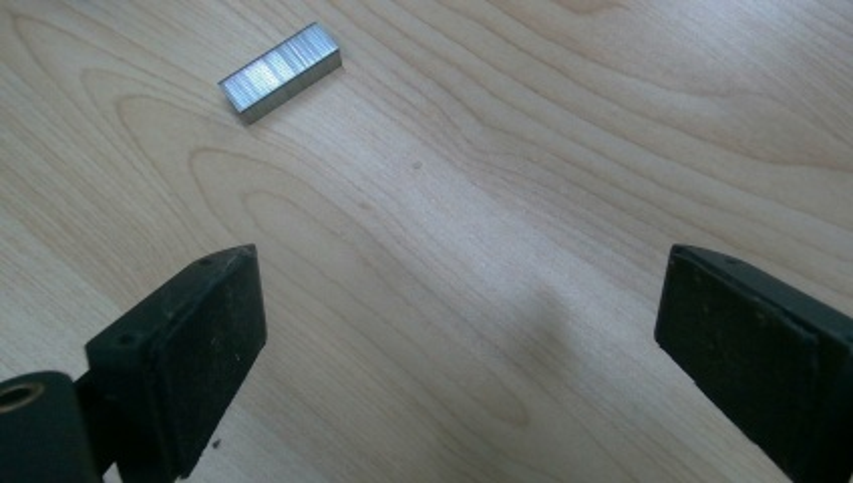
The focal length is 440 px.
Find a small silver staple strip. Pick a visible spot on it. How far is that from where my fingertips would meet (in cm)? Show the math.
Where the fingertips would meet: pixel (460, 266), depth: about 11.2 cm
Small silver staple strip: pixel (296, 63), depth: about 13.2 cm
Ahead = object depth - fingertip depth = 13.2 - 11.2 = 2.0 cm
Right of the fingertips: about -4.8 cm
Down from the fingertips: about -6.0 cm
Total distance = sqrt(ahead^2 + right^2 + down^2) = sqrt(2.0^2 + (-4.8)^2 + (-6.0)^2) = 7.9 cm
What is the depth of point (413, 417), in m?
0.120
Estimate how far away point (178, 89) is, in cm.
13.6
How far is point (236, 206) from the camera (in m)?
0.130
